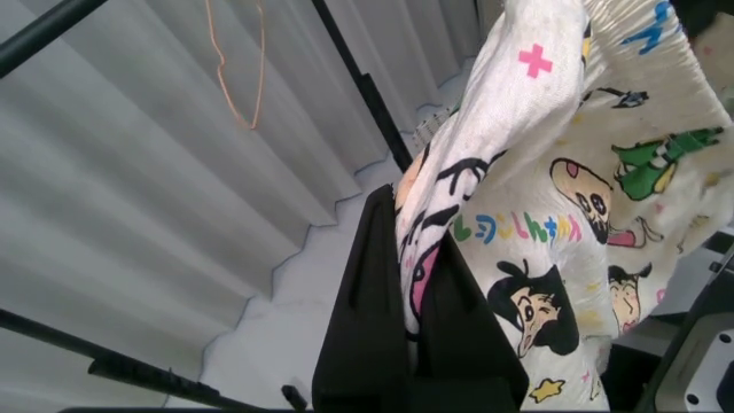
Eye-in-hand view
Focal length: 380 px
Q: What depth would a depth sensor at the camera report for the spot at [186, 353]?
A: around 1.43 m
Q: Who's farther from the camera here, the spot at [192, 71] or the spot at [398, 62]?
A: the spot at [398, 62]
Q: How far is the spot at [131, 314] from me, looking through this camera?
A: around 1.26 m
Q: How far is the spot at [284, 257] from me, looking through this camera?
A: around 1.60 m
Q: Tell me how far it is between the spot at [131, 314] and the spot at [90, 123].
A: around 0.66 m
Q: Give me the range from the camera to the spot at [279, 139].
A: around 1.35 m
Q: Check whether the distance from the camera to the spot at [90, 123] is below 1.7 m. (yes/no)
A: yes
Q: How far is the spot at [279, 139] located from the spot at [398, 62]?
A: around 0.65 m
